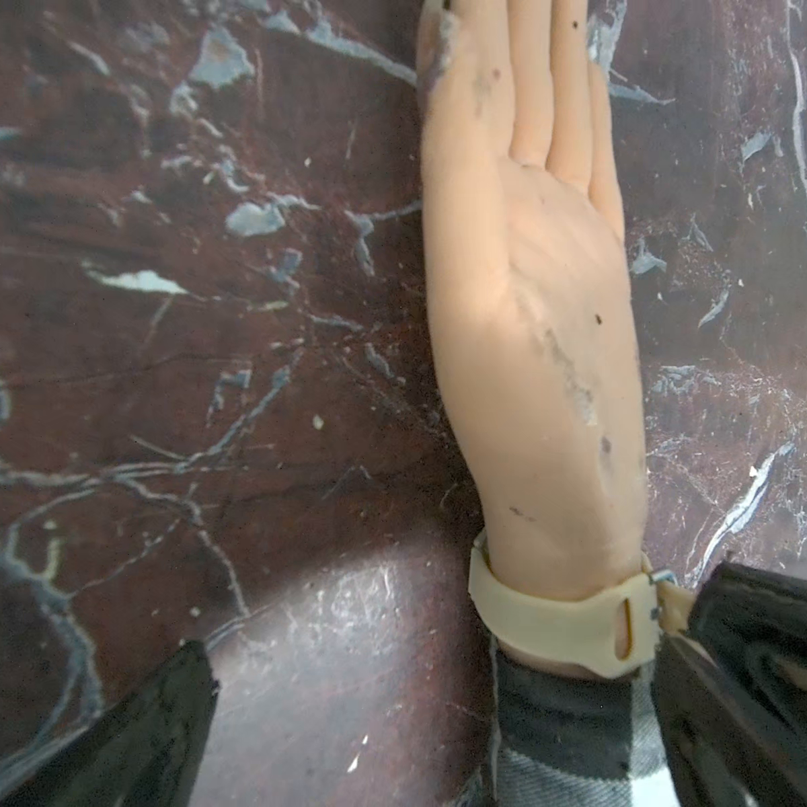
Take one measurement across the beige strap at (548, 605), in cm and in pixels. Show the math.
True size ≈ 4.8 cm
Edge pixels: (470, 594), (657, 621)
Apparent size = √((657 - 470)² + (621 - 594)²) = 189 px
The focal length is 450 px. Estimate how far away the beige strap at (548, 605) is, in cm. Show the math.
Distance = focal length × true size / apparent size = 450 × 4.8 / 189 = 11.4 cm
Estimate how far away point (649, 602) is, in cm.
11.5
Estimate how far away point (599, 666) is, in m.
0.107
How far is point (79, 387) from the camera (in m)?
0.090
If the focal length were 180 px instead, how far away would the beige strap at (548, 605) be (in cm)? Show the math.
Distance = focal length × true size / apparent size = 180 × 4.8 / 189 = 4.6 cm
